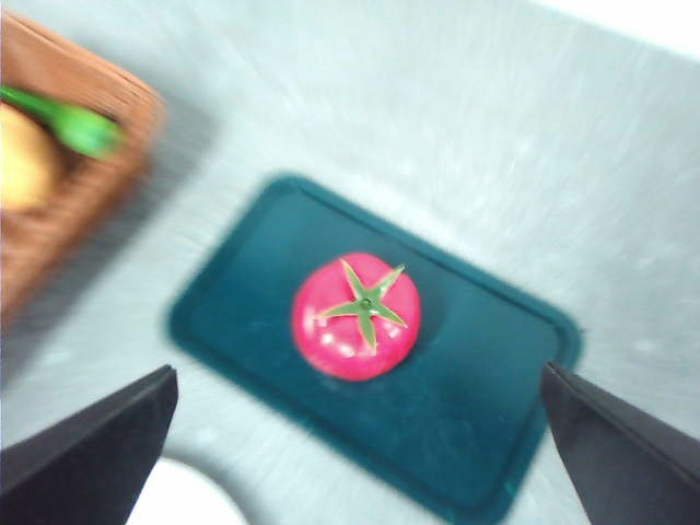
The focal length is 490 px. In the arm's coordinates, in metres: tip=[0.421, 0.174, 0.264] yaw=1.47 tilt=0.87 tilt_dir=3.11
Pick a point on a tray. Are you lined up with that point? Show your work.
Tray: pixel (480, 436)
Going straight down, the gripper lands at: (383, 472)
Offset right in the image ≈ 0.064 m
Offset up in the image ≈ 0.023 m
Image right, in the arm's axes = (cos(yaw), sin(yaw)) = (cos(1.47), sin(1.47)) = (0.101, 0.995)
Image up, in the arm's axes = (-sin(yaw), cos(yaw)) = (-0.995, 0.101)
Move = offset right × image right + offset up × image up = 0.064 × (0.101, 0.995) + 0.023 × (-0.995, 0.101) = (-0.016, 0.066) m
Target = tip + move = (0.421, 0.174) + (-0.016, 0.066) = (0.405, 0.240) m
Length of the move = √((-0.016)² + 0.066²) = 0.068 m
Lined up (within 0.02 m)? 0.068 ≥ 0.02, so no
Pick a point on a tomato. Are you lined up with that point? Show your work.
Tomato: pixel (356, 321)
Going straight down, the gripper lands at: (383, 472)
Offset right in the image ≈ -0.014 m
Offset up in the image ≈ 0.076 m
Image right, in the arm's axes = (cos(yaw), sin(yaw)) = (cos(1.47), sin(1.47)) = (0.101, 0.995)
Image up, in the arm's axes = (-sin(yaw), cos(yaw)) = (-0.995, 0.101)
Move = offset right × image right + offset up × image up = -0.014 × (0.101, 0.995) + 0.076 × (-0.995, 0.101) = (-0.077, -0.006) m
Target = tip + move = (0.421, 0.174) + (-0.077, -0.006) = (0.344, 0.168) m
Length of the move = √((-0.077)² + (-0.006)²) = 0.077 m
Lined up (within 0.02 m)? 0.077 ≥ 0.02, so no
